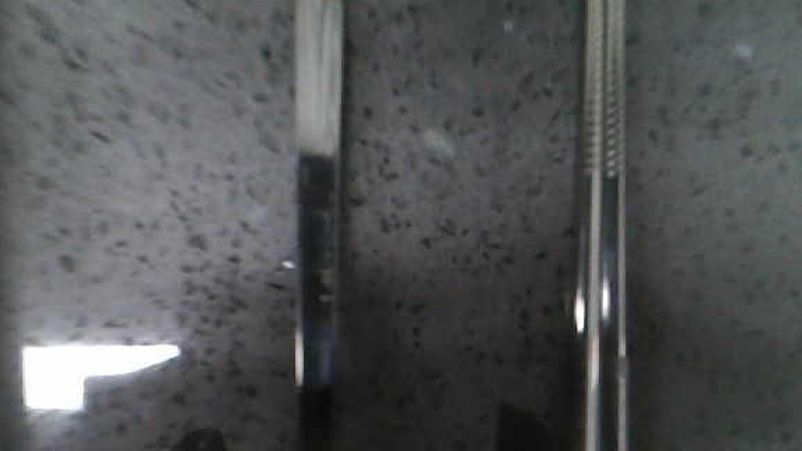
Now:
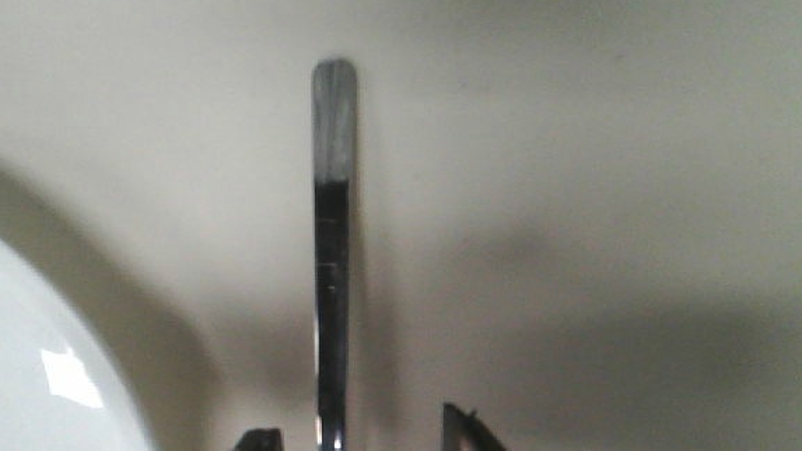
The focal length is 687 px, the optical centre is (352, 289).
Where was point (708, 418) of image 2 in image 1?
out of view
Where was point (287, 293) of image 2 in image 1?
out of view
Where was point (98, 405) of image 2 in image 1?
out of view
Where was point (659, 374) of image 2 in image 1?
out of view
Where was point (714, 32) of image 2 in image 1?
out of view
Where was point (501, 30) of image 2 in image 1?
out of view
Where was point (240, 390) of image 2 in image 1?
out of view
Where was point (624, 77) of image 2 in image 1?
out of view
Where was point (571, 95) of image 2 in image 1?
out of view
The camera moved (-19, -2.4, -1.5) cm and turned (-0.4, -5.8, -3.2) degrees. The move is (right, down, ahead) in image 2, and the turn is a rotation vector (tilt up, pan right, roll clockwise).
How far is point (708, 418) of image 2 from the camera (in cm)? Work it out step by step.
In image 1: out of view, so can't triangulate
Estimated depth ≈ 15.6 cm
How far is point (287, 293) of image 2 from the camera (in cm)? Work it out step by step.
In image 1: out of view, so can't triangulate
Estimated depth ≈ 15.6 cm
